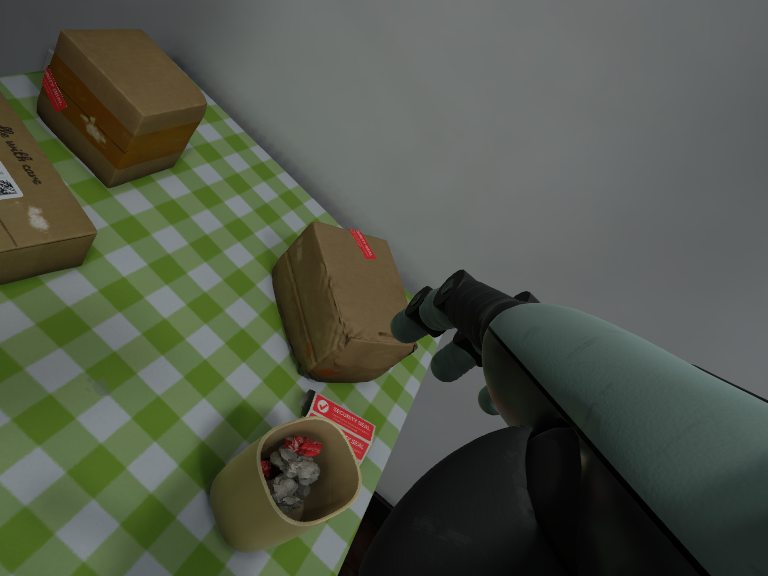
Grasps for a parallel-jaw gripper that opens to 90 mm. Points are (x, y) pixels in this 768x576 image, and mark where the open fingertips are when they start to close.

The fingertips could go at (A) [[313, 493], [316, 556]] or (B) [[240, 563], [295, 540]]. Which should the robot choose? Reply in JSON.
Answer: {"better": "A", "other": "finger_hits_object"}

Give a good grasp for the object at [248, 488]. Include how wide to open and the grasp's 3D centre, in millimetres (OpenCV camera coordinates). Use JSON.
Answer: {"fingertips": [[257, 435], [301, 540]], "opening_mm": 90, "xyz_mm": [-86, 161, 425]}

